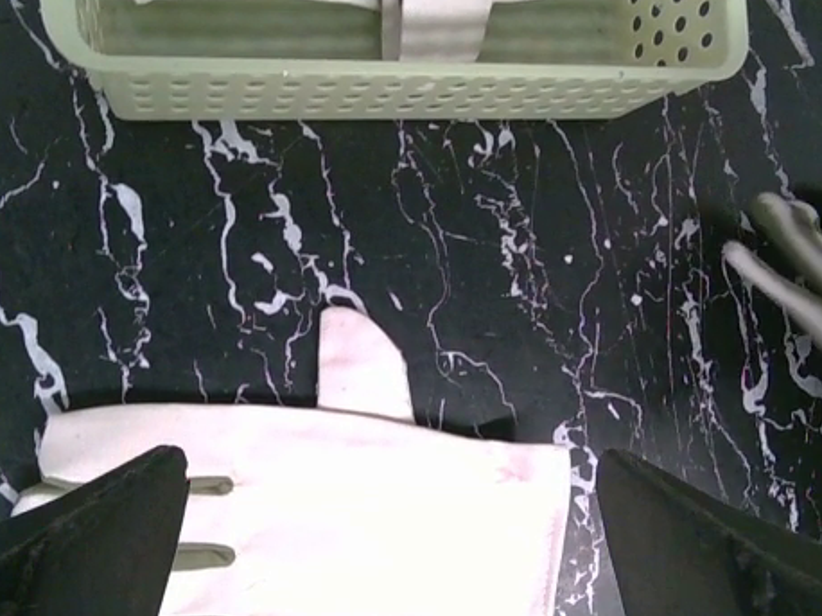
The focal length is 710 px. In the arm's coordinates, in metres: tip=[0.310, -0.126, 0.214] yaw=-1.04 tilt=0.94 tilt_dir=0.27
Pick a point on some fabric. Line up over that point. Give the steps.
Fabric: at (393, 546)
Spot straight below the gripper: (264, 422)
Offset right in the picture ≈ 0.064 m
Offset up in the picture ≈ -0.063 m
Picture right, in the arm's axes = (cos(yaw), sin(yaw)) = (cos(-1.04), sin(-1.04)) = (0.506, -0.862)
Picture up, in the arm's axes = (-sin(yaw), cos(yaw)) = (0.862, 0.506)
Move = offset right × picture right + offset up × picture up = 0.064 × (0.506, -0.862) + (-0.063) × (0.862, 0.506) = (-0.022, -0.087) m
New position = tip + move = (0.310, -0.126) + (-0.022, -0.087) = (0.288, -0.213) m
Distance to move = √((-0.022)² + (-0.087)²) = 0.090 m
Lined up before moving (within 0.02 m)? 0.090 ≥ 0.02, so no
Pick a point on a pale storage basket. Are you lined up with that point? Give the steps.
Pale storage basket: at (664, 27)
Spot straight below the gripper: (264, 422)
Offset right in the picture ≈ 0.194 m
Offset up in the picture ≈ 0.199 m
Picture right, in the arm's axes = (cos(yaw), sin(yaw)) = (cos(-1.04), sin(-1.04)) = (0.506, -0.862)
Picture up, in the arm's axes = (-sin(yaw), cos(yaw)) = (0.862, 0.506)
Move = offset right × picture right + offset up × picture up = 0.194 × (0.506, -0.862) + 0.199 × (0.862, 0.506) = (0.270, -0.067) m
New position = tip + move = (0.310, -0.126) + (0.270, -0.067) = (0.580, -0.193) m
Distance to move = √(0.270² + (-0.067)²) = 0.278 m
Lined up (within 0.02 m)? 0.278 ≥ 0.02, so no
